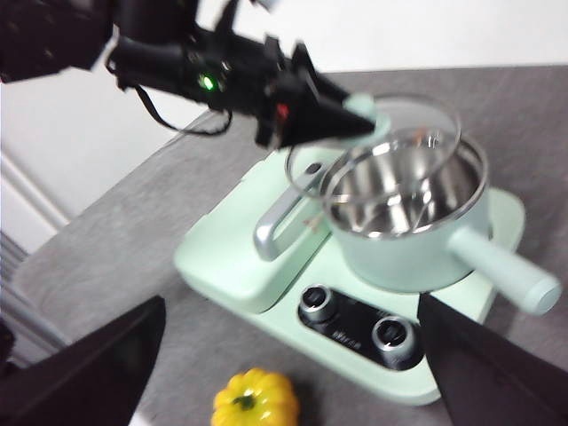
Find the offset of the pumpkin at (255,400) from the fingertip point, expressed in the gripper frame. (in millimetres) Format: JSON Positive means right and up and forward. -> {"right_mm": -33, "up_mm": -222, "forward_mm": 176}
